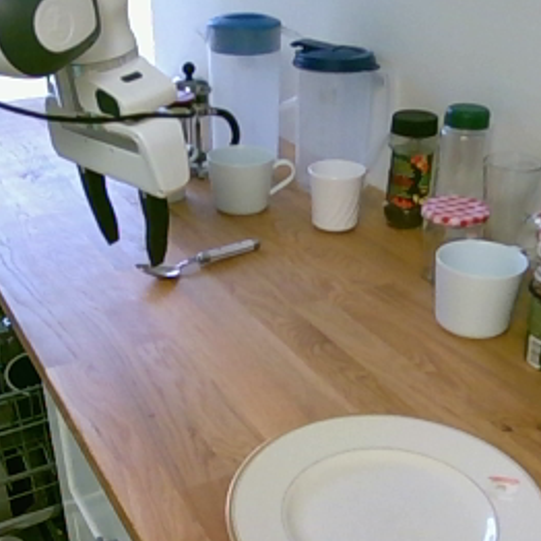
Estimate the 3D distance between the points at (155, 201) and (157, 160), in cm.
6.8
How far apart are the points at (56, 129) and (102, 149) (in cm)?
8.4
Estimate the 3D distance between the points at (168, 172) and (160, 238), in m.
0.100
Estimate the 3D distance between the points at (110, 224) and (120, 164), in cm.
12.2
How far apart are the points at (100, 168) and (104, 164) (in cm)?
1.2
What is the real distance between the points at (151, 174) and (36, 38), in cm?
16.3
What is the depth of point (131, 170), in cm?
78.9
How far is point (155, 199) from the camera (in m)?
0.808
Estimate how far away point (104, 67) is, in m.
0.736
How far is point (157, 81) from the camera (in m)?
0.748
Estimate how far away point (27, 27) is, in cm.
63.5
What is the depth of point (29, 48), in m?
0.645
